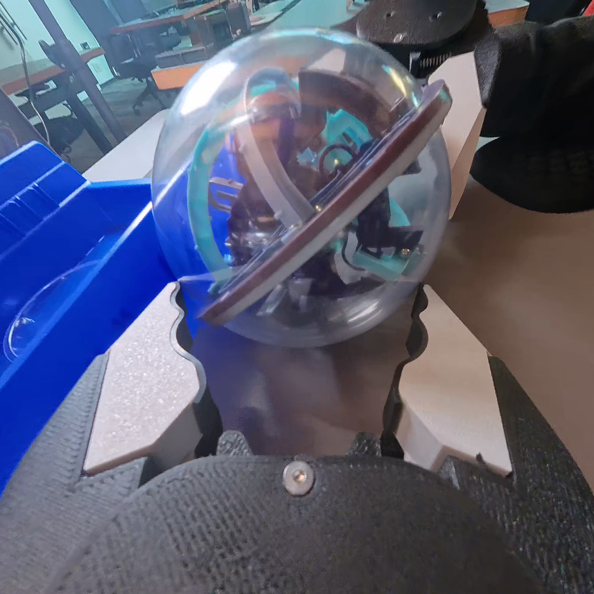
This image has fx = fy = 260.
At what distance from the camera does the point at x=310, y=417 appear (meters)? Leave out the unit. 0.162
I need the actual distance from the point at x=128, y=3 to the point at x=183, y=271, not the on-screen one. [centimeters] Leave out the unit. 543.3
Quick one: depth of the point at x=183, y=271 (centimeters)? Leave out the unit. 11.2
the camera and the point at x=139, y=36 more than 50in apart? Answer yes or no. Yes
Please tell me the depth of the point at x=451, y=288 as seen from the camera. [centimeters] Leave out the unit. 20.2
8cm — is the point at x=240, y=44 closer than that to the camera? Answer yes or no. No
